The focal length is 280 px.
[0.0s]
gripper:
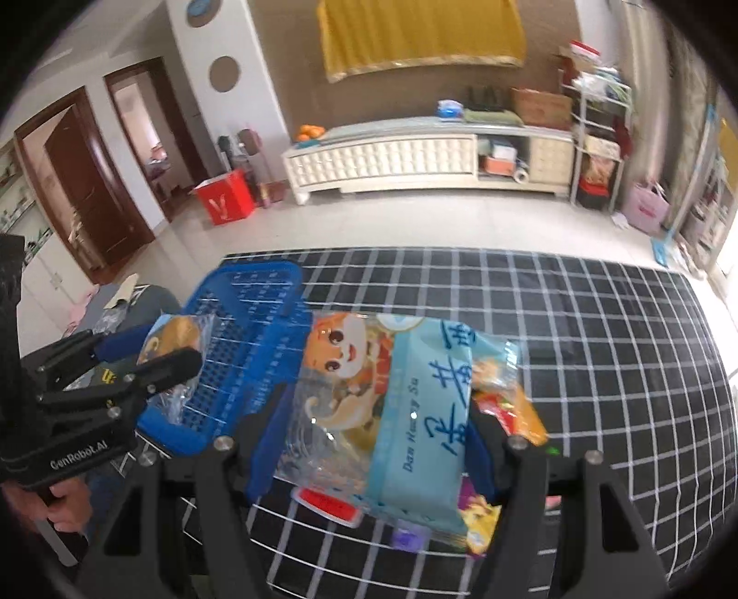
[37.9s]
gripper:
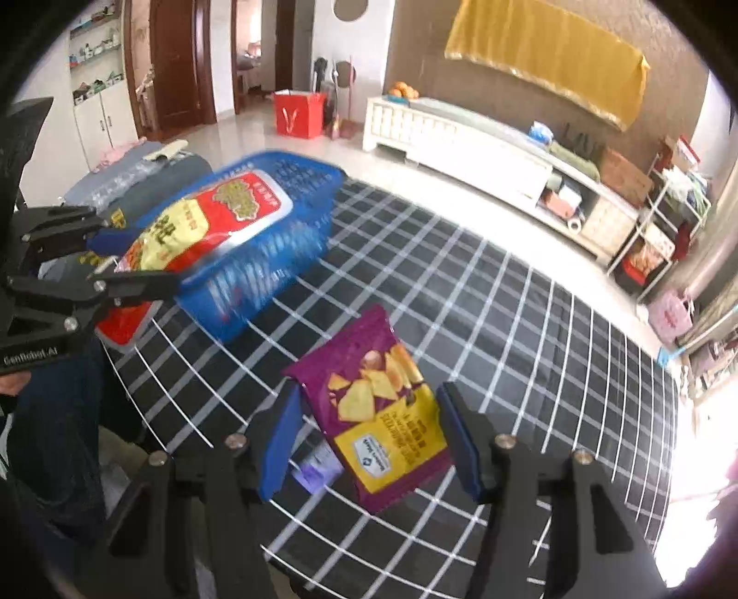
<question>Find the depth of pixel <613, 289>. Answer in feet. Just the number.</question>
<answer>4</answer>
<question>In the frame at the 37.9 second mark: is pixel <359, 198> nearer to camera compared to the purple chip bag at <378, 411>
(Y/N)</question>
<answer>N</answer>
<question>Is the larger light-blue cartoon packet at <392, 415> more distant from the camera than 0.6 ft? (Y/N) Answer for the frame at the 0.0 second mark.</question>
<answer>N</answer>
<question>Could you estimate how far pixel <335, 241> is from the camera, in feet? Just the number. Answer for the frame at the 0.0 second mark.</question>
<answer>5</answer>
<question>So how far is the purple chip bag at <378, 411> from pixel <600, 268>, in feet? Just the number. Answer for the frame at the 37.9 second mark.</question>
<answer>6</answer>
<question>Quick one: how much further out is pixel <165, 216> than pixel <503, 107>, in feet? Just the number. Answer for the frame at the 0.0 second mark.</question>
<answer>4</answer>
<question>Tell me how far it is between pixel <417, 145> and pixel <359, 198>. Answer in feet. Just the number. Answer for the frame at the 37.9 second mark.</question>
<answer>4</answer>
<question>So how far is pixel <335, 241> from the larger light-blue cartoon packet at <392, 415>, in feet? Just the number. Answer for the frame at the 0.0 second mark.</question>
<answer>4</answer>
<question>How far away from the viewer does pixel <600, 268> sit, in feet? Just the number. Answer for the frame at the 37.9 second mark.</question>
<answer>4</answer>
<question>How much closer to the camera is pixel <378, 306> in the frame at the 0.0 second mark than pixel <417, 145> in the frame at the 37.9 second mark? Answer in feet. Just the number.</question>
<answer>3</answer>
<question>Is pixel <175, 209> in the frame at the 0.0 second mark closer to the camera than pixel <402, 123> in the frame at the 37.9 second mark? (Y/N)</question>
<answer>N</answer>
